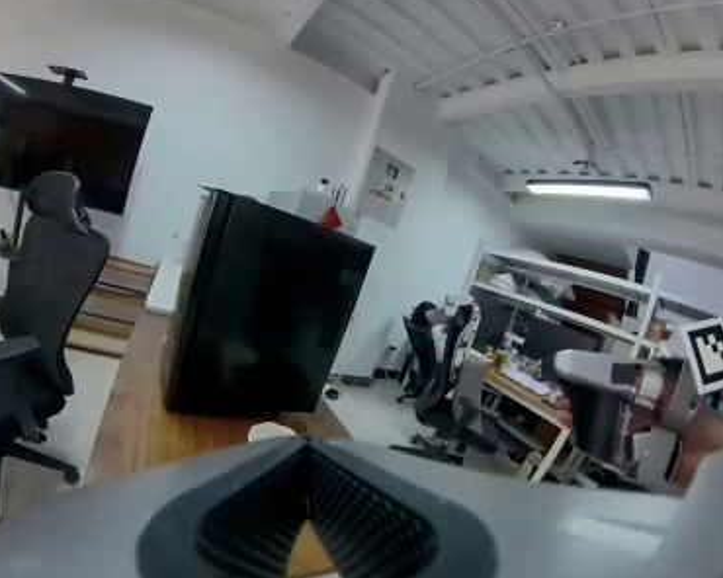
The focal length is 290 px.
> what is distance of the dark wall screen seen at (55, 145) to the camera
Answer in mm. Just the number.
1019
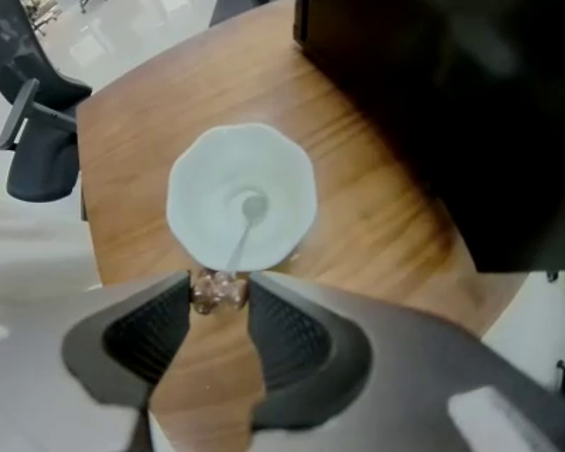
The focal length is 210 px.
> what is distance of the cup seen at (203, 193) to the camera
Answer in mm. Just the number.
151
